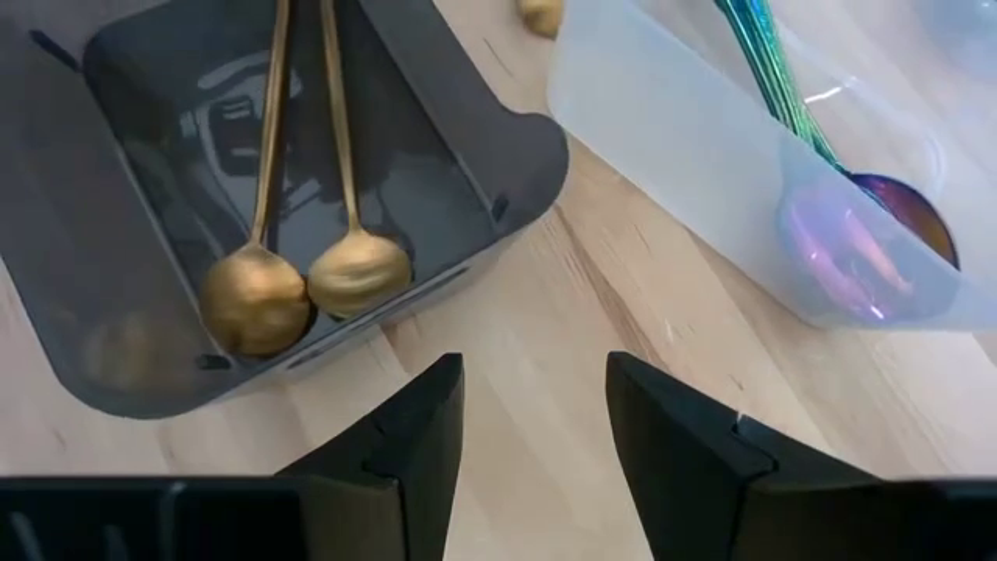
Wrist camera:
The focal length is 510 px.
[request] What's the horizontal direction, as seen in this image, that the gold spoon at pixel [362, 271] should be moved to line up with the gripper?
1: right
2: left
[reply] 1
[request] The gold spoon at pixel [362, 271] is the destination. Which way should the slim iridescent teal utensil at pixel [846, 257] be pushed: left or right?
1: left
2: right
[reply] 1
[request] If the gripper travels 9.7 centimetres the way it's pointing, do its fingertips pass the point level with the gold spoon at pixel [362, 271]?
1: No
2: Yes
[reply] 2
